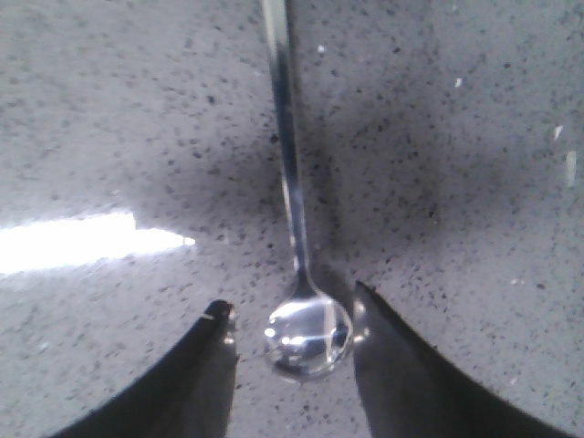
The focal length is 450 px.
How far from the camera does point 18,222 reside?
0.17m

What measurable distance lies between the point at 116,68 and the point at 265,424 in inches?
6.09

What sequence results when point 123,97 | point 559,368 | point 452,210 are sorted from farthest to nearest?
point 559,368 > point 452,210 > point 123,97

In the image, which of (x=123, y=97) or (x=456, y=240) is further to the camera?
(x=456, y=240)

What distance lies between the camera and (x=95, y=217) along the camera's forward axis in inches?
6.64

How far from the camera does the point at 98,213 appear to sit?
0.17m

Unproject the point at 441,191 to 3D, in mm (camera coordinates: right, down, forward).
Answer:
(61, -7, 181)

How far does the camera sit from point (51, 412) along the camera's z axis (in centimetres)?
18.2

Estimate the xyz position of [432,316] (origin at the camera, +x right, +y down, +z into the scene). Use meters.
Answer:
(0.061, 0.046, 0.192)

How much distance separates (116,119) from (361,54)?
93 millimetres

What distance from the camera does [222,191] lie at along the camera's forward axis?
172mm

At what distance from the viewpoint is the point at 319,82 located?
0.17 metres

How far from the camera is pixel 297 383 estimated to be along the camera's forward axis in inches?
7.57

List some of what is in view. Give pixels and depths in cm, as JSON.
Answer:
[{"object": "spoon", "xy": [307, 338], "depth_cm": 18.8}, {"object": "speckled grey table", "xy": [456, 182], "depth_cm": 18.1}]

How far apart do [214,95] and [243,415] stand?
133 mm

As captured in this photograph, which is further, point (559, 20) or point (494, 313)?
point (494, 313)

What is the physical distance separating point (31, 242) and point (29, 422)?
75 millimetres

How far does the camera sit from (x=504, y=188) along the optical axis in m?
0.18
